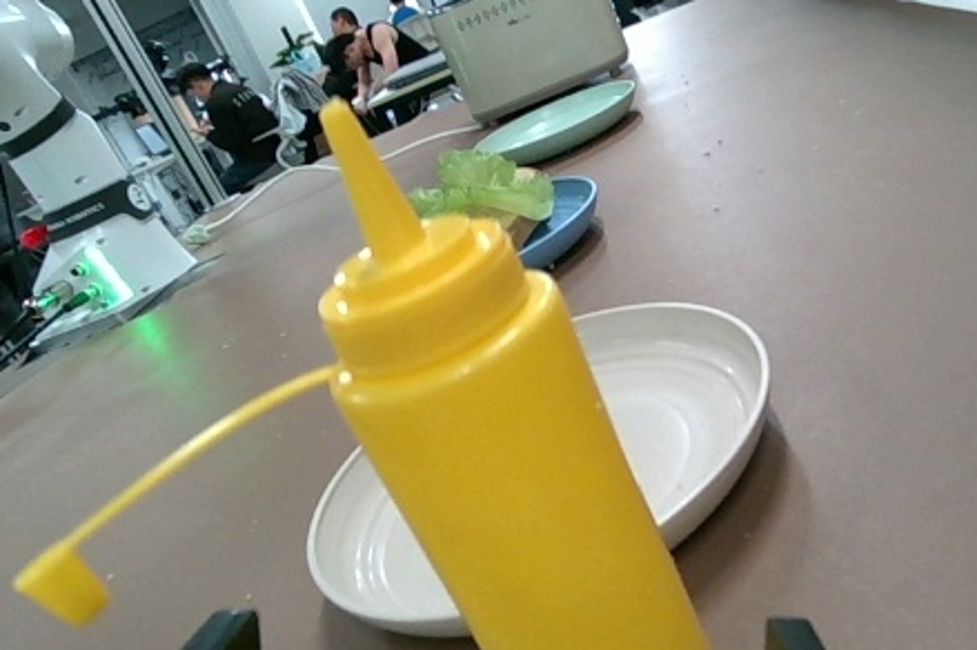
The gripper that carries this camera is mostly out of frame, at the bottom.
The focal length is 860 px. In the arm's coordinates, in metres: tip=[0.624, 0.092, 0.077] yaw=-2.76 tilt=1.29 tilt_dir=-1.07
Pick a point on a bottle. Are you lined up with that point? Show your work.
Bottle: pixel (528, 519)
Where the gripper would land if lowered straight down: (520, 635)
Gap right in the image ≈ 0.011 m
Gap up in the image ≈ 0.006 m
Image right, in the arm's axes = (cos(yaw), sin(yaw)) = (cos(-2.76), sin(-2.76)) = (-0.928, -0.372)
Image up, in the arm's axes = (-sin(yaw), cos(yaw)) = (0.372, -0.928)
Move = gap right × image right + gap up × image up = 0.011 × (-0.928, -0.372) + 0.006 × (0.372, -0.928) = (-0.008, -0.010) m
Goal = tip + move = (0.624, 0.092) + (-0.008, -0.010) = (0.616, 0.082) m
Distance to move = √((-0.008)² + (-0.010)²) = 0.013 m
Lined up (within 0.02 m)? 0.013 < 0.02, so yes
